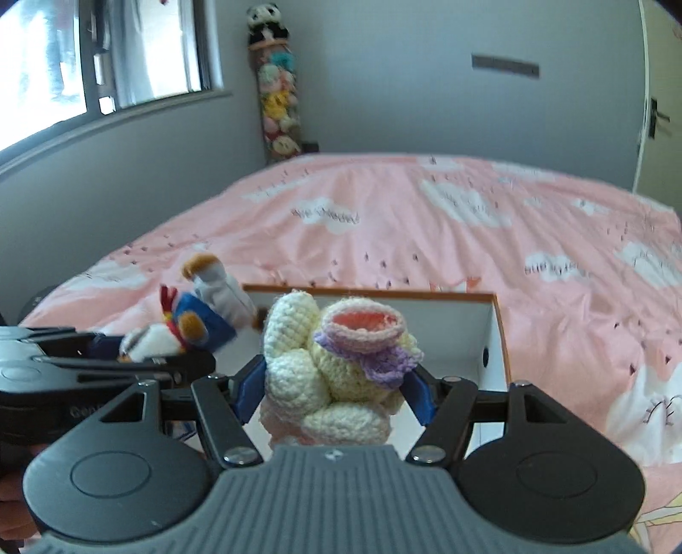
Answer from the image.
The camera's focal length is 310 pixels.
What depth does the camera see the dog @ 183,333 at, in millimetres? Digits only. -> 162
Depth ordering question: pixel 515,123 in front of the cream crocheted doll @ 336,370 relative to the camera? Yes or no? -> No
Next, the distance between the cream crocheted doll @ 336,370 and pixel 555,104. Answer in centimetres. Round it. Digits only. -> 209
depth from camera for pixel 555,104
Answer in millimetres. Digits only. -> 1319
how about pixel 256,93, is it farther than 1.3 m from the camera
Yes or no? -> Yes
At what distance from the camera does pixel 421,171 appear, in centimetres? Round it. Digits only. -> 82
